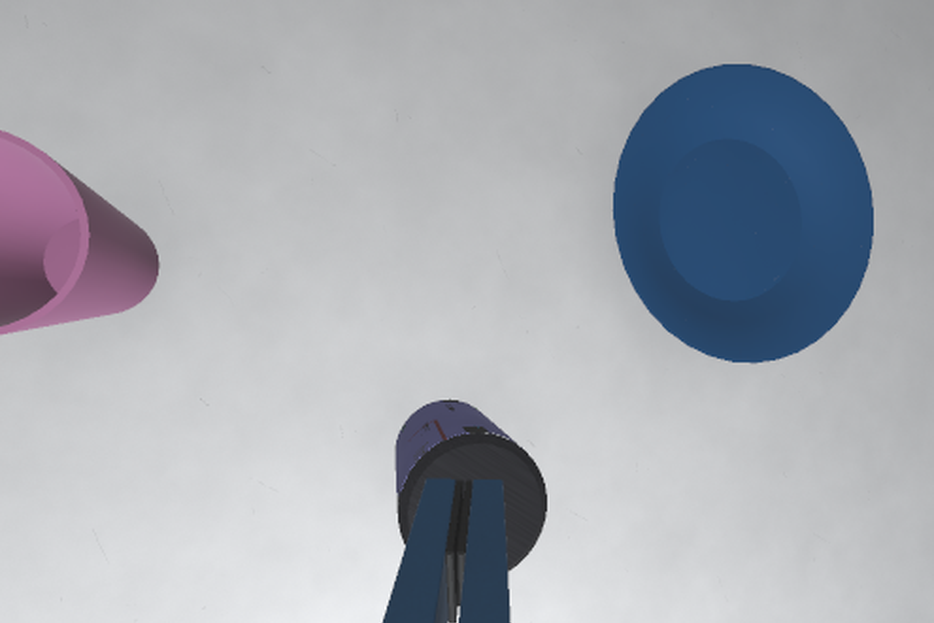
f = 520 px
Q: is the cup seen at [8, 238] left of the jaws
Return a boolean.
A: True
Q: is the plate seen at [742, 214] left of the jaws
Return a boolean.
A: False
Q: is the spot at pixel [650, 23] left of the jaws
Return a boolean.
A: False
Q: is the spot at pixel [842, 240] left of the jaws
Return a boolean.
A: False
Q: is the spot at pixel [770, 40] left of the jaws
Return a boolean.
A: False
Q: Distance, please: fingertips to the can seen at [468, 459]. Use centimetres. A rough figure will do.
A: Measured at the fingertips, my distance to the can seen at [468, 459] is 9 cm.
